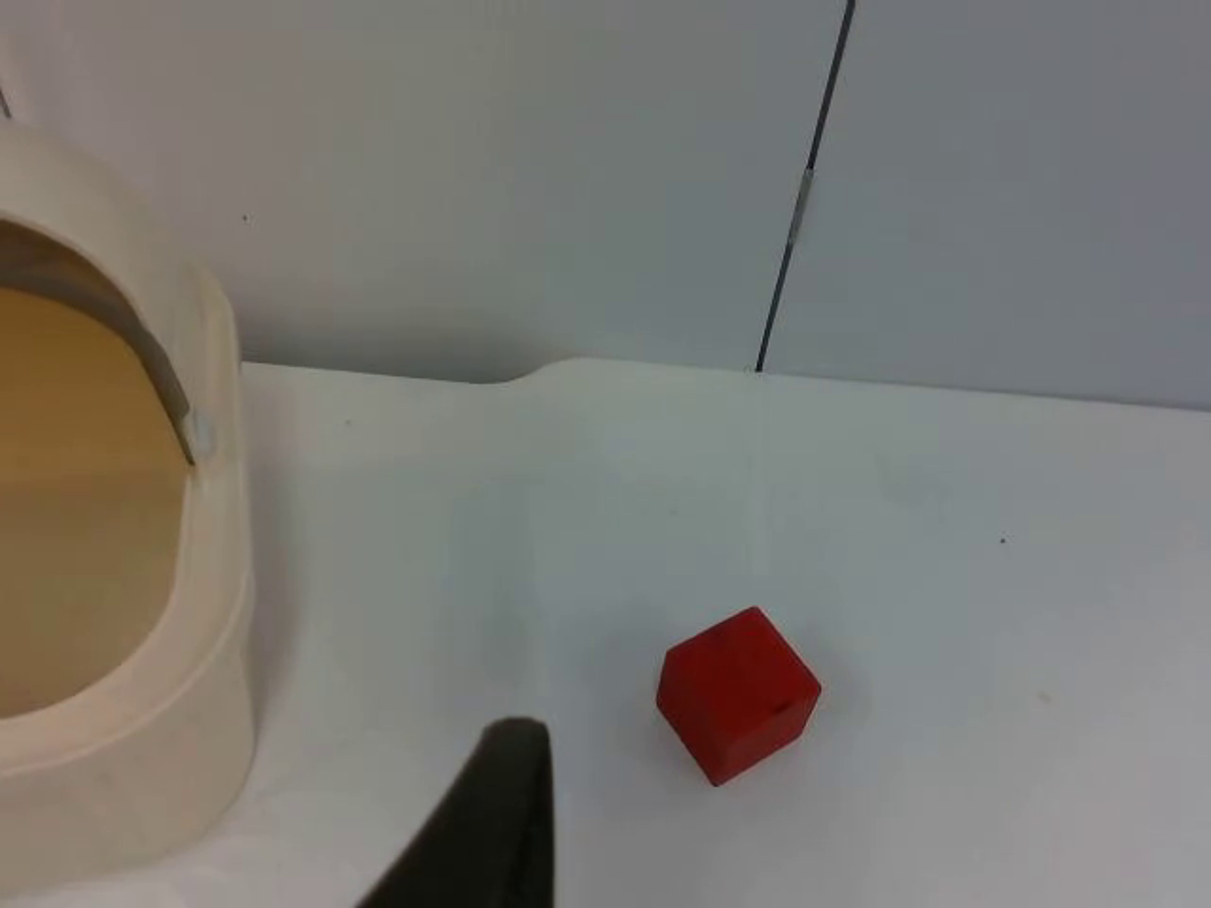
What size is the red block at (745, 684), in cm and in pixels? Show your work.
Actual size ~ 6.8 cm
Endpoints: (677, 733), (794, 650)
Apparent size = sqrt((794 - 677)**2 + (733 - 650)**2) = 143 px
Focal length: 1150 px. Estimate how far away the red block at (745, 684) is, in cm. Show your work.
Depth = focal length * actual size / apparent size = 1150 * 6.8 / 143 = 54.7 cm
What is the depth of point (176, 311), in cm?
44.6
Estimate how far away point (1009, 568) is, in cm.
62.0
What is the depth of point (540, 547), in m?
0.61
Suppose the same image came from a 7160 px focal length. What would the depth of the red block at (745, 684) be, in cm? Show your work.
Depth = focal length * actual size / apparent size = 7160 * 6.8 / 143 = 340.5 cm
